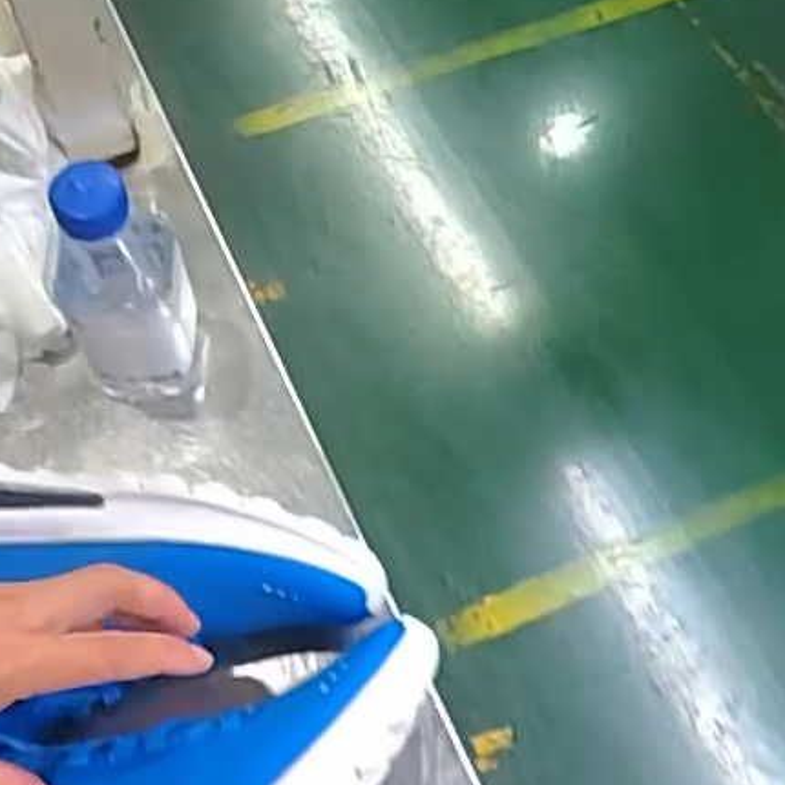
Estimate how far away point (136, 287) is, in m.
0.483
